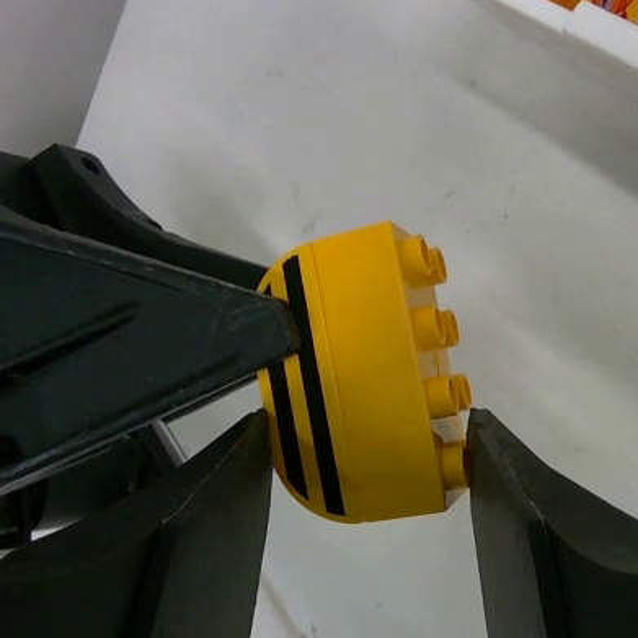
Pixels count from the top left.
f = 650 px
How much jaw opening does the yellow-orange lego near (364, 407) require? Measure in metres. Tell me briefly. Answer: From the image, the width of the yellow-orange lego near (364, 407) is estimated at 0.042 m.
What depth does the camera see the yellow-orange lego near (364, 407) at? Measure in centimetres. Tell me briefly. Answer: The yellow-orange lego near (364, 407) appears at a camera distance of 13.7 cm.
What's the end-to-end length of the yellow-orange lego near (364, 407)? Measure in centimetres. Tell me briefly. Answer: The overall length of the yellow-orange lego near (364, 407) works out to 6.2 cm.
